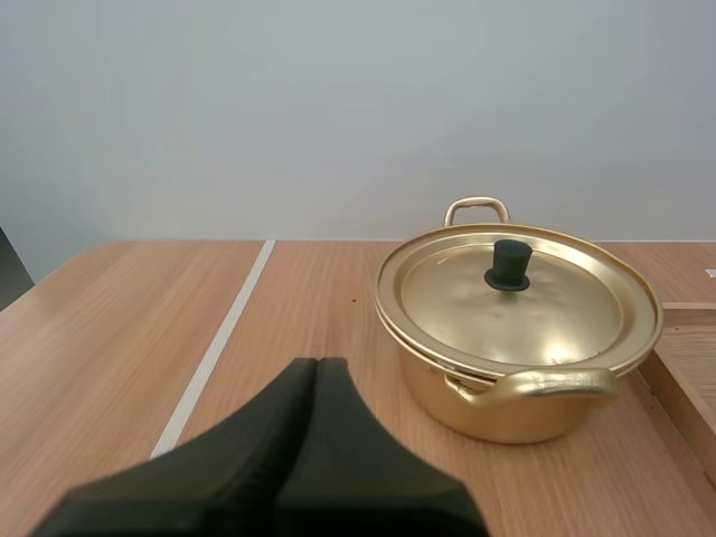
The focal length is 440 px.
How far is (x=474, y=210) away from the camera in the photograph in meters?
0.47

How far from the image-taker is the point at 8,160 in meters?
0.47

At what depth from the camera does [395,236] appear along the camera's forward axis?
49.3 centimetres

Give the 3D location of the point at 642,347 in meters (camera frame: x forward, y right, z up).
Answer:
(0.221, 0.142, -0.041)

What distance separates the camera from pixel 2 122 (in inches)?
17.61

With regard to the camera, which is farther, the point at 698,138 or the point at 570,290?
the point at 698,138

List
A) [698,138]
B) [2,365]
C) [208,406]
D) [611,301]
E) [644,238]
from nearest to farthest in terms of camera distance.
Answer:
[611,301] < [208,406] < [2,365] < [698,138] < [644,238]

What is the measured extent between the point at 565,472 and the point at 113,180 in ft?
1.64

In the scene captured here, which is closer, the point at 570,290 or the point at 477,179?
the point at 570,290

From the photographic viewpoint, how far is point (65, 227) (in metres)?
0.51

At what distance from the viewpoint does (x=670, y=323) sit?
336 millimetres

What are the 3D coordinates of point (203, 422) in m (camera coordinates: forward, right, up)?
(0.278, -0.105, -0.100)

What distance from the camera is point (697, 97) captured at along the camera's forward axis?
0.39 m

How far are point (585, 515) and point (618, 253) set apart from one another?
0.31m

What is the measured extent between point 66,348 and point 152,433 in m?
0.13

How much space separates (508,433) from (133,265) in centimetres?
40.3

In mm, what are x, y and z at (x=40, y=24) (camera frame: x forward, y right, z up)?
(392, -295, 221)

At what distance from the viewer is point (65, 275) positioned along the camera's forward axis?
44.3 centimetres

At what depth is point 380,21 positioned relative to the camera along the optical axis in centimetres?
37.4

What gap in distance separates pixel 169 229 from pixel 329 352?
287 mm

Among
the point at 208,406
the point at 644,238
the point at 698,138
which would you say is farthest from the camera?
the point at 644,238

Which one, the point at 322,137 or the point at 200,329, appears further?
the point at 322,137

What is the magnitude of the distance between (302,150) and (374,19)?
138 millimetres
